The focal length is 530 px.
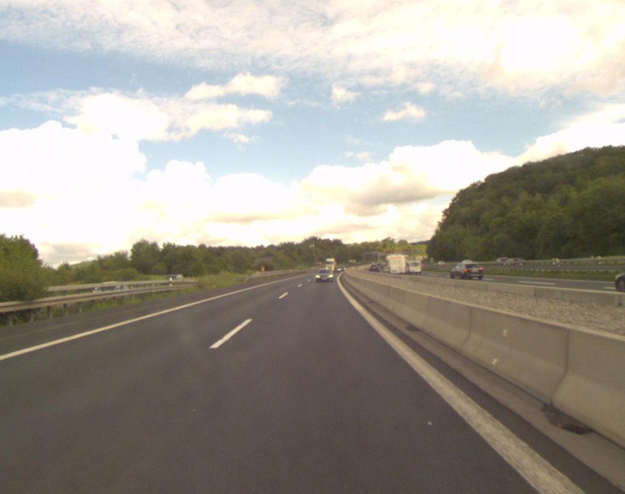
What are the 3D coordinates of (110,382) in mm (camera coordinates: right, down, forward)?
(-3132, 2095, 8057)

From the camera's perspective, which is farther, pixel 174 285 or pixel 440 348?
pixel 174 285

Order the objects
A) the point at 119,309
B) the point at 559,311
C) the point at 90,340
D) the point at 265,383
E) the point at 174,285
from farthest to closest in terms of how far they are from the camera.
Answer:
the point at 174,285
the point at 119,309
the point at 90,340
the point at 559,311
the point at 265,383

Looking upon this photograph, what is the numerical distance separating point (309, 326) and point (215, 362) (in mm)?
5746

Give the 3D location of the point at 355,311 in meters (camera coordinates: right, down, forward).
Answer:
(1.59, 2.39, 19.39)

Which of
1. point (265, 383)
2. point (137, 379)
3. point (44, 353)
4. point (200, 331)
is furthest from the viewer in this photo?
point (200, 331)

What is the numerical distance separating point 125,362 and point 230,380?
289 cm

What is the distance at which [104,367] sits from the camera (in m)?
9.37

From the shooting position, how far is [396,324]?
15118mm

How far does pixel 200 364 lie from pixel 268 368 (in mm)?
1303

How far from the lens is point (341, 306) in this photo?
21.8 meters

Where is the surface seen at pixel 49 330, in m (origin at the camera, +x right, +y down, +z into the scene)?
(-7.81, 2.49, 15.55)

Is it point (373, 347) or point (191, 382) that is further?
point (373, 347)

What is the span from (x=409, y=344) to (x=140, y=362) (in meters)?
5.51

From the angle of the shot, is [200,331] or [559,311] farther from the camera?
[200,331]

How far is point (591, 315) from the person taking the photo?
29.4ft

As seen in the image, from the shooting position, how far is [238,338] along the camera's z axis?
41.8 feet

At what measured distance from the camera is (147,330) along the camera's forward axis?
1480 cm

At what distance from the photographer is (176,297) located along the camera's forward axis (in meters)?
32.6

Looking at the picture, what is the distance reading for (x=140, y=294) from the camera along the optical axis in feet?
103

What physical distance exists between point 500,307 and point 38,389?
9.20m

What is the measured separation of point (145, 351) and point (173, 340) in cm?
174

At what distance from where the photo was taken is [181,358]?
10168 mm
